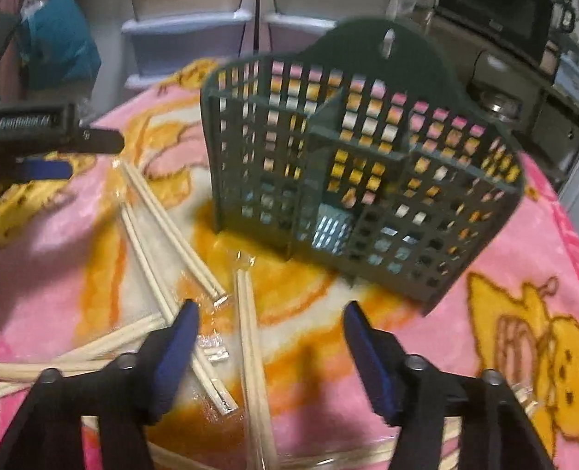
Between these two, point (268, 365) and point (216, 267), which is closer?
point (268, 365)

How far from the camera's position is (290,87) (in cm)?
19.8

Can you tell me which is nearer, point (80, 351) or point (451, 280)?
point (80, 351)

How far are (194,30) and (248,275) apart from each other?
0.650m

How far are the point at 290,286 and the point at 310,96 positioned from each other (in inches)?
5.61

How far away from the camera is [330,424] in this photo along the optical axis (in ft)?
0.426

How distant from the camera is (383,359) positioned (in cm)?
8.2

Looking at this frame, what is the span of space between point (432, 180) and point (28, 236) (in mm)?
326

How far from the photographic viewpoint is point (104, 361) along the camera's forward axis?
13.0cm

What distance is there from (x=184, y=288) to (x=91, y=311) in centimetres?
7.0

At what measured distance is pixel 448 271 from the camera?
16.0 centimetres

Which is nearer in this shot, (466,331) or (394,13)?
(466,331)

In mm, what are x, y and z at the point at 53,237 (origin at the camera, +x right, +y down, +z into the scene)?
(-211, 2, 189)

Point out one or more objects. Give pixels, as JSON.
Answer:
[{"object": "holder", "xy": [366, 163]}]

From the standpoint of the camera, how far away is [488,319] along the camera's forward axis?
183 millimetres

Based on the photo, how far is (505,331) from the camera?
0.573 ft

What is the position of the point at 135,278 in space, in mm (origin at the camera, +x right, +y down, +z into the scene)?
(-109, 31, 178)

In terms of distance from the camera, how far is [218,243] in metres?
0.208
